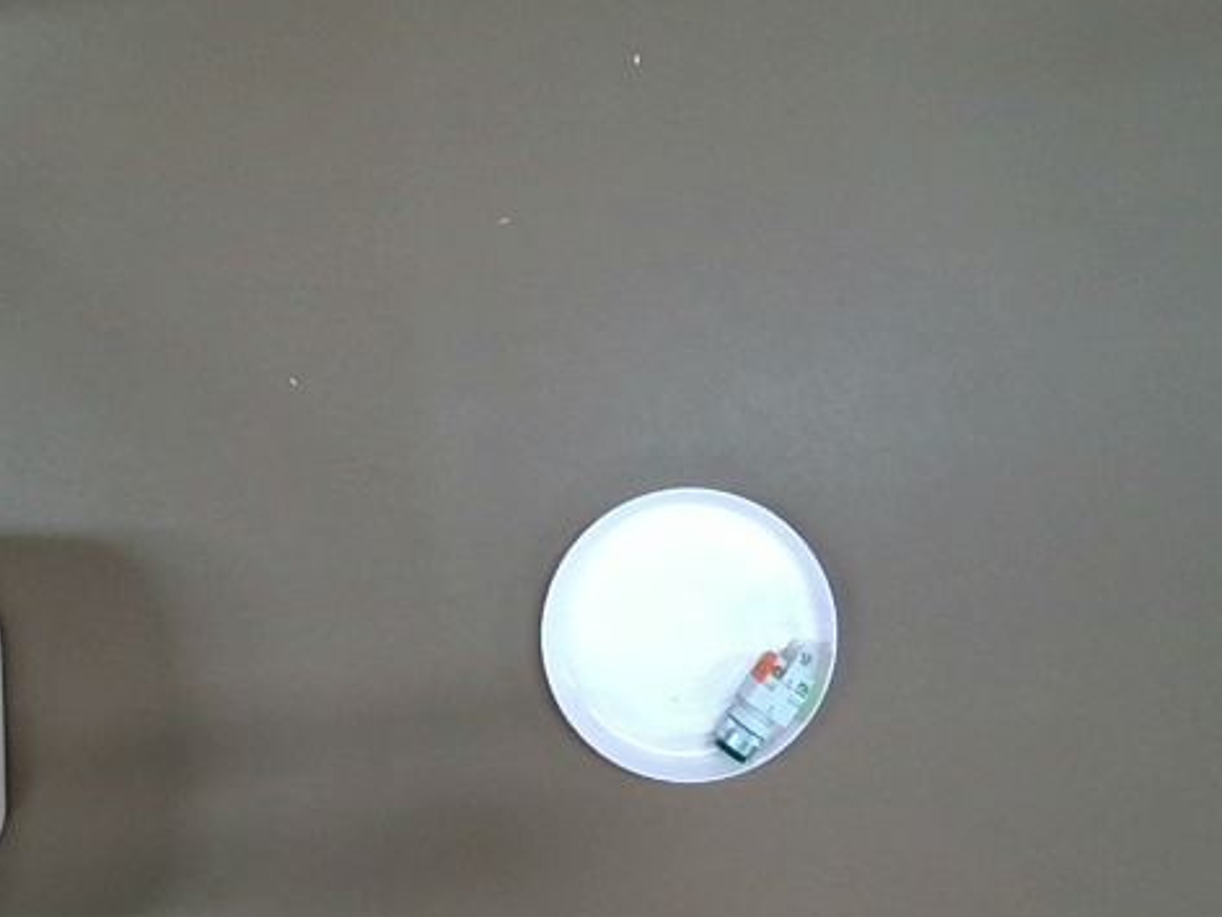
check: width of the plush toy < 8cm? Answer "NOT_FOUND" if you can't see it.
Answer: NOT_FOUND
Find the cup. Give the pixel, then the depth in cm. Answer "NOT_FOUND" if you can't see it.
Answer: NOT_FOUND
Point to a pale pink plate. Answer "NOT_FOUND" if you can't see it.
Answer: 658,628
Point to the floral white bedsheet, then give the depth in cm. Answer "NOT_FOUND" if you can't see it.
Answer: NOT_FOUND
